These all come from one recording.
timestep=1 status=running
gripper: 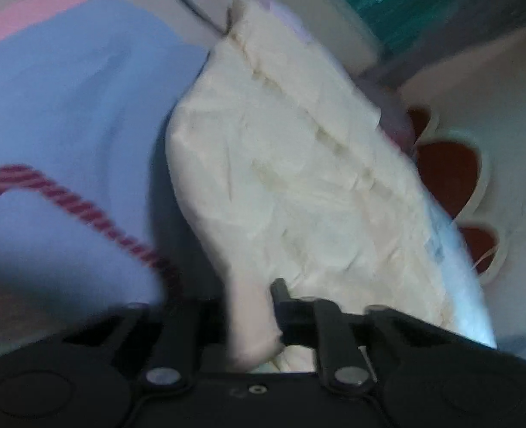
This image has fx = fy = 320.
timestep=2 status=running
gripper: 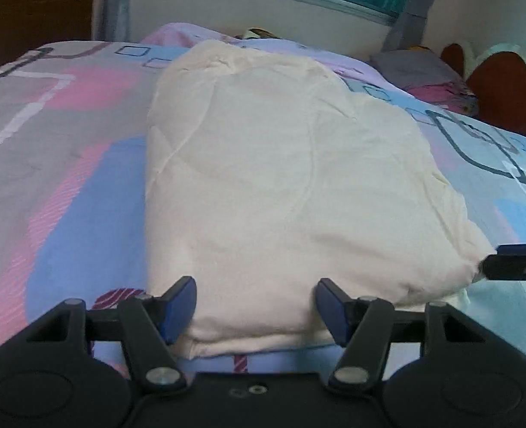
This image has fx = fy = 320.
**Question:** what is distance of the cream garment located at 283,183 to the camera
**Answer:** Around 7.0 in.

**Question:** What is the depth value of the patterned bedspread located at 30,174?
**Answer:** About 8.7 in from the camera.

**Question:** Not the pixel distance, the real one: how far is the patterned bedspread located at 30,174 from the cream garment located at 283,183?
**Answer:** Just about 8.5 in.

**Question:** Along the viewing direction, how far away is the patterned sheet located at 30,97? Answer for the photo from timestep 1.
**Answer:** About 4.4 in.

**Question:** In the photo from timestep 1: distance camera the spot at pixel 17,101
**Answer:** Maybe 4.2 in.

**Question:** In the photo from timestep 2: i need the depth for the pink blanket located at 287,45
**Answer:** Its depth is about 32.7 in.

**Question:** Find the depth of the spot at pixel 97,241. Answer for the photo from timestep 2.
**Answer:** Roughly 7.7 in.

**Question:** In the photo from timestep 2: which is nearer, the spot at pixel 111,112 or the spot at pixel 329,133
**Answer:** The spot at pixel 329,133, it seems.

